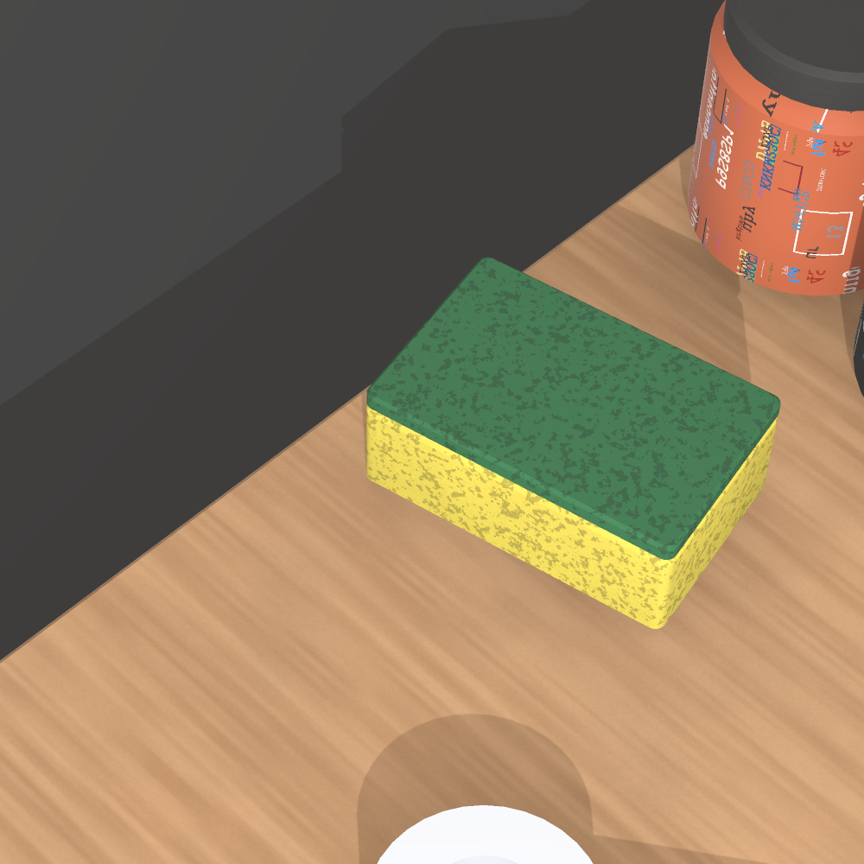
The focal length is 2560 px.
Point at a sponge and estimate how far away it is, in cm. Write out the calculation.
Location: (570, 440)
Opposite edges: (403, 348), (736, 524)
Span in pixels = √((736 - 403)² + (524 - 348)²) = 377 px
Real span ≈ 10.7 cm
Depth = focal length · real span / span in pixels = 2560 · 10.7 / 377 = 72.7 cm
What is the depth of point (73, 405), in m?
0.892
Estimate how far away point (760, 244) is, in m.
0.776
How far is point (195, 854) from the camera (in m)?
0.668
